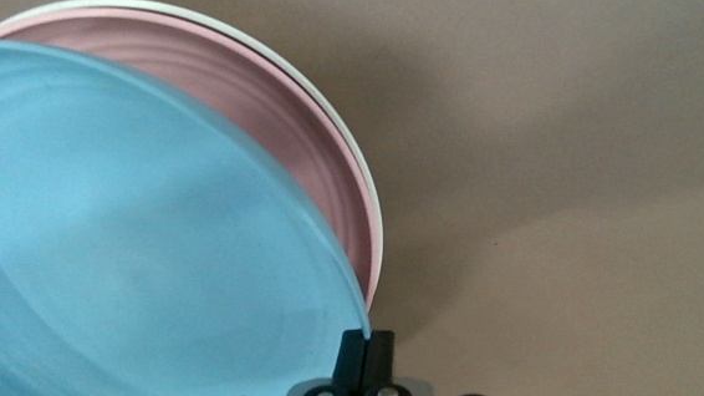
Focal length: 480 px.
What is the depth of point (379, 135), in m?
0.218
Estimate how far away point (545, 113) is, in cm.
21.6
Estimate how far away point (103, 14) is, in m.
0.170
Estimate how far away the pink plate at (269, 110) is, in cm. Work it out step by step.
Real span ≈ 14.5 cm
Opposite edges: (76, 0), (382, 225)
Span in the image = √((382 - 76)² + (225 - 0)²) = 380 px
Distance from the camera = focal length × real span / span in the image = 480 × 14.5 / 380 = 18.3 cm
